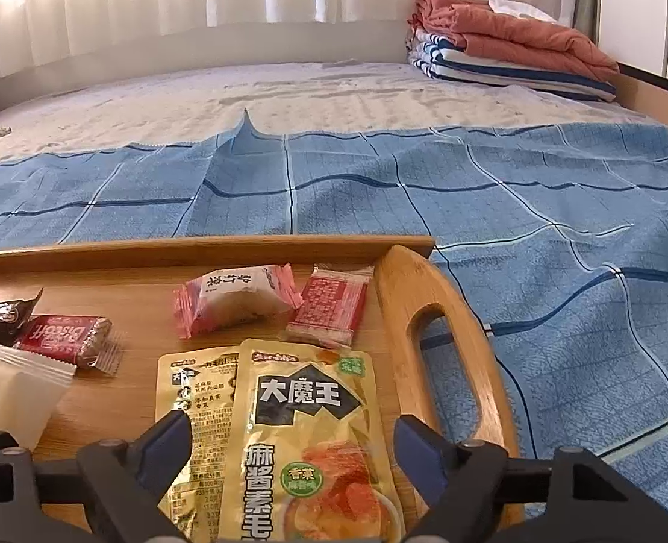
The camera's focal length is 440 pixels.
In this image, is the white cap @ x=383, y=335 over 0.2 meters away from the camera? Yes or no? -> This image doesn't seem to have a white cap in it.
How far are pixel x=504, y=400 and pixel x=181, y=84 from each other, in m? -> About 1.181 meters.
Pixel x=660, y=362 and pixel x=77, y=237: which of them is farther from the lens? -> Pixel x=77, y=237.
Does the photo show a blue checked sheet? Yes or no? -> Yes.
